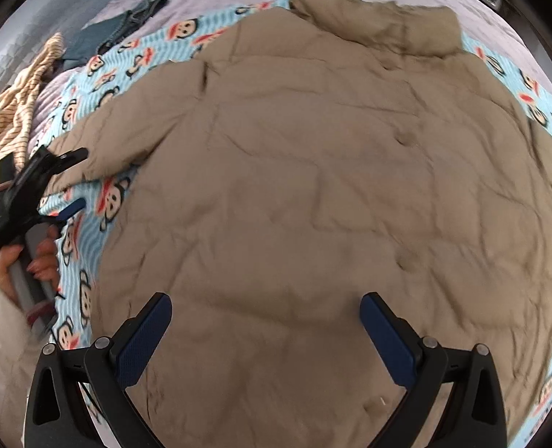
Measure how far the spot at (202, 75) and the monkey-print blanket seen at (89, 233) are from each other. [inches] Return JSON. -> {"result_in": 10.0}
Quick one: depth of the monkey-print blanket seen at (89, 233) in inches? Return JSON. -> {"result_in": 9.0}
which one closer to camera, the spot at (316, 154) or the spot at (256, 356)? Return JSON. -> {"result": "spot at (256, 356)"}
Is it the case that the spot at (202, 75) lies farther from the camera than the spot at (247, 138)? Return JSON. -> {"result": true}
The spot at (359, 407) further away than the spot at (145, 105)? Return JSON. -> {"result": false}
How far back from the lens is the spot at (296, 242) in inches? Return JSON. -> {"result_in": 5.7}
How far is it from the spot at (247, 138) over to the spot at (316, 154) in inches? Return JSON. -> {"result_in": 2.3}
